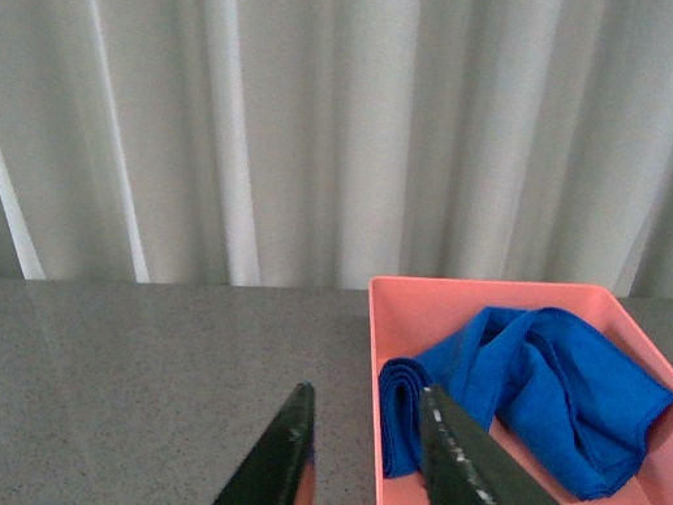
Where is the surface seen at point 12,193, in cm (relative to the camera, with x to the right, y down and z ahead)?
(-42.4, -7.8, 66.0)

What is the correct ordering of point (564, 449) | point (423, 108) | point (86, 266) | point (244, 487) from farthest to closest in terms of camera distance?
point (86, 266), point (423, 108), point (564, 449), point (244, 487)

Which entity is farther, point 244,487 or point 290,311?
point 290,311

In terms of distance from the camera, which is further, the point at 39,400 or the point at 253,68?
the point at 253,68

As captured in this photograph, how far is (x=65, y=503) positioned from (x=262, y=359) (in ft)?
0.780

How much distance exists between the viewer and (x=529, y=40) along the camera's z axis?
571 mm

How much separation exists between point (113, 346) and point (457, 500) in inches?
23.09

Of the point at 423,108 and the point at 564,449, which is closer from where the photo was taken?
the point at 564,449

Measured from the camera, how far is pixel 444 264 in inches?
29.17

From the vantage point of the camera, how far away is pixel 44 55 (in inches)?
23.99

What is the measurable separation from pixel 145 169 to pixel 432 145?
36.5cm

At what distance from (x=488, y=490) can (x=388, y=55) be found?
0.573 metres

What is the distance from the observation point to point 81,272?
750 millimetres

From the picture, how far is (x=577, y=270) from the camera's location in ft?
2.345

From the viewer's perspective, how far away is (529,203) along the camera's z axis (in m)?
0.666

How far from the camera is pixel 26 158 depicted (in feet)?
2.126

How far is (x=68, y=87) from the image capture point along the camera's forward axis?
0.635 m

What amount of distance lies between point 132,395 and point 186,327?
130mm

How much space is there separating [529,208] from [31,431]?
61.2cm

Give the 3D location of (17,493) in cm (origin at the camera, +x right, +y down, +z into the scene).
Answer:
(-26.3, 19.9, 40.2)

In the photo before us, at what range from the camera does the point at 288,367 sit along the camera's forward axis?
22.10 inches

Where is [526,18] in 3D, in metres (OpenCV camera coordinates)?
(0.199, -0.245, 0.564)

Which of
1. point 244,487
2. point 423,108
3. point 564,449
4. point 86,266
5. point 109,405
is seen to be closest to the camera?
point 244,487
